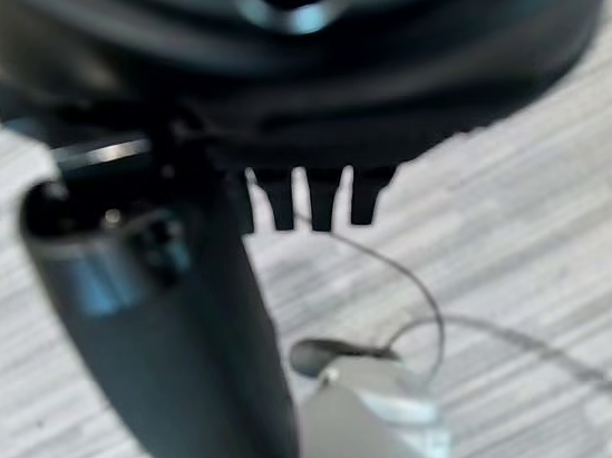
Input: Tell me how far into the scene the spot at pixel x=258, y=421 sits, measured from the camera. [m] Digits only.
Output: 0.097
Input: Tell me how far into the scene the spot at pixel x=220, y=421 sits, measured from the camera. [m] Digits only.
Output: 0.088
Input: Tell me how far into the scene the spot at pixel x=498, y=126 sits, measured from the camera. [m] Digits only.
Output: 0.625
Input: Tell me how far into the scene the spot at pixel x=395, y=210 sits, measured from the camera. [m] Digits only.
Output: 0.628
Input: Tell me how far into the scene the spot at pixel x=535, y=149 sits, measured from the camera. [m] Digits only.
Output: 0.609
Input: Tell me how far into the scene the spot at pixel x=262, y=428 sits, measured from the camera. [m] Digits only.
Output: 0.100
